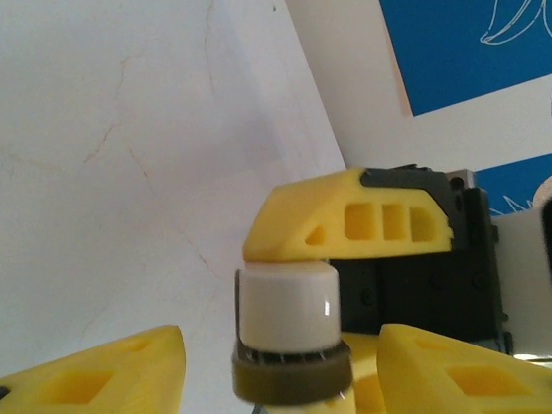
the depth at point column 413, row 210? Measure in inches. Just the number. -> 4.8
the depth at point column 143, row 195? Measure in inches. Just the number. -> 9.7
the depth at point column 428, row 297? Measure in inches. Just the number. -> 5.9
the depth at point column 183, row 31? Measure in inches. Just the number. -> 12.8
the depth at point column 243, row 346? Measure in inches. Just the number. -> 3.3
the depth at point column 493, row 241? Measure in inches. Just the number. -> 5.5
